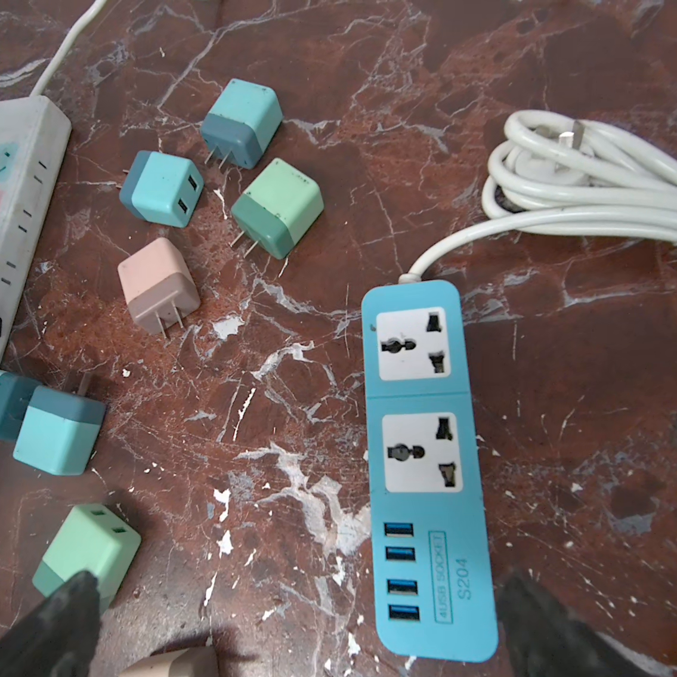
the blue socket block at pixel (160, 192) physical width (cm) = 5
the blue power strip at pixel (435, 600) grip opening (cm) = 5
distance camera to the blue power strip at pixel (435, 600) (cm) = 17
